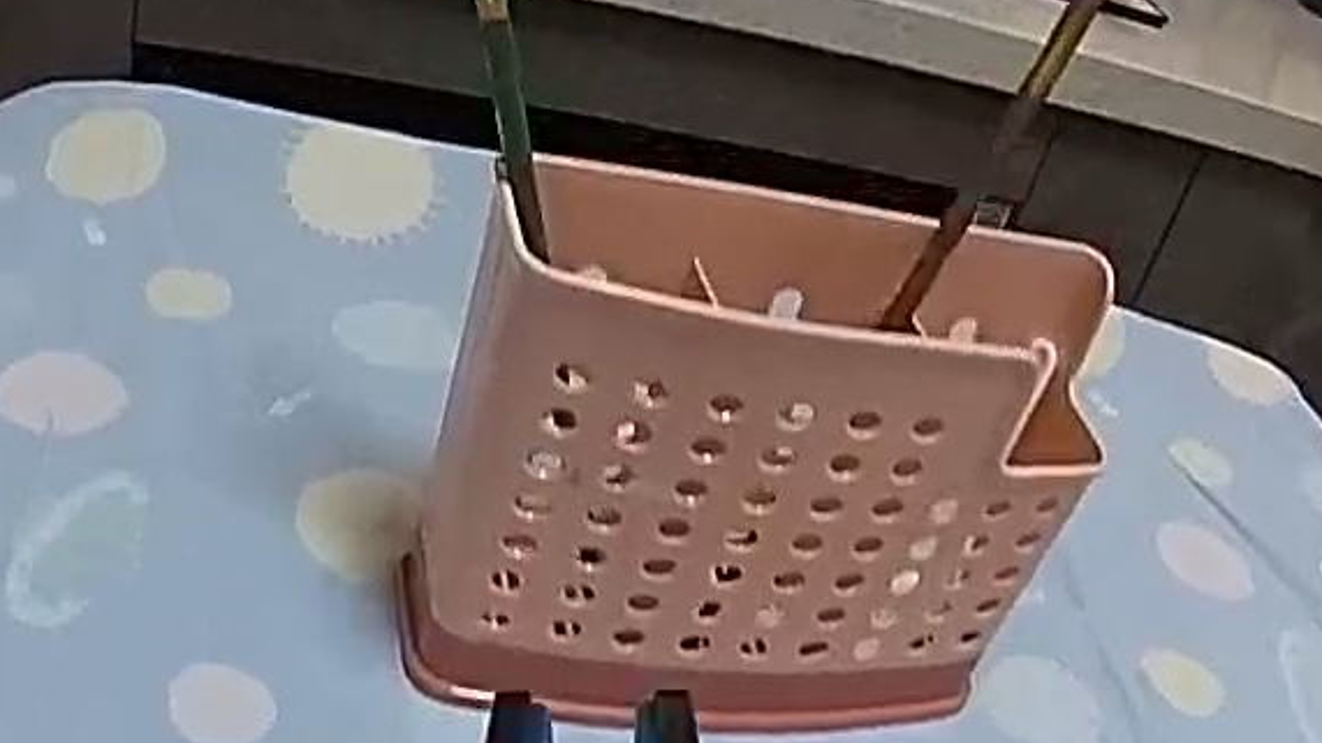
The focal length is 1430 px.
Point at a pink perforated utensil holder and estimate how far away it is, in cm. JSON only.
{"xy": [735, 491], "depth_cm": 36.0}
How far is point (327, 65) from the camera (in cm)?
83.5
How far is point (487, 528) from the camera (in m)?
0.366
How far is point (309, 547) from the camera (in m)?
0.427
